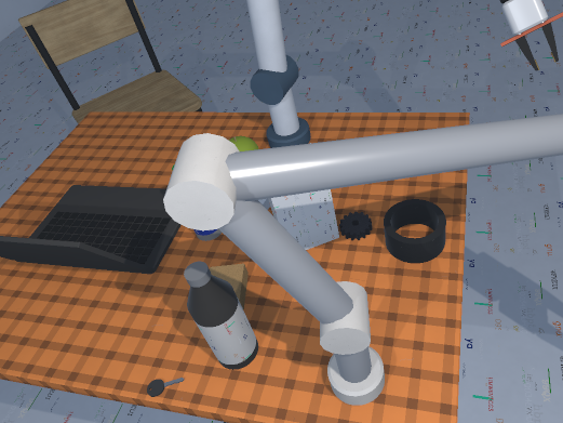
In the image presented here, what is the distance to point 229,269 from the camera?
0.818 meters

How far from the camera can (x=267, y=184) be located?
416 millimetres

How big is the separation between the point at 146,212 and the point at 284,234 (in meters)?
0.592

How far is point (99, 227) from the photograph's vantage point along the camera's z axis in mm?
988

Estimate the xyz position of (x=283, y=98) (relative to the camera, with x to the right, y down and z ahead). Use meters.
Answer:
(0.005, -0.224, 0.981)

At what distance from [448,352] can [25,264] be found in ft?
2.580

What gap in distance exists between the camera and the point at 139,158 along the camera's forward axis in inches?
45.42

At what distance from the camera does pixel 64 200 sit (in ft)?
3.531

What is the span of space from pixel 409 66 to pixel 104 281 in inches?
90.11

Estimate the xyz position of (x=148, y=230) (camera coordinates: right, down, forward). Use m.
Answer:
(-0.250, 0.037, 0.951)

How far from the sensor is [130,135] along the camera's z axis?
1.233 meters

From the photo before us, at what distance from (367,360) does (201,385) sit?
0.252 meters

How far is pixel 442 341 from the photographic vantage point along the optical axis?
0.676 meters

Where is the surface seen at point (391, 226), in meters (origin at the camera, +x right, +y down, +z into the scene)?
(0.178, 0.024, 0.781)

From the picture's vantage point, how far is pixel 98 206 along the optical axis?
1038 mm

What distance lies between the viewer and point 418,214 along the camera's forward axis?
821mm
